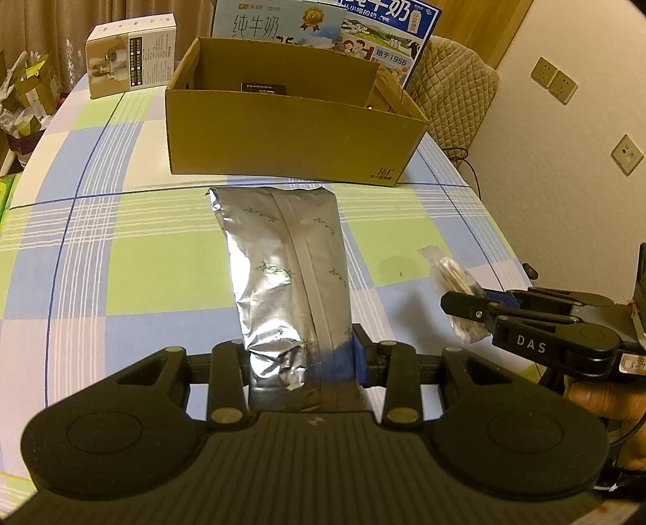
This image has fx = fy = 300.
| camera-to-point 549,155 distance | 69 centimeters |
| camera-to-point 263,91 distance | 45 centimeters |
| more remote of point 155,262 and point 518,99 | point 518,99 |
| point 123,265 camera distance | 27 centimeters |
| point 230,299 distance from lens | 29 centimeters |
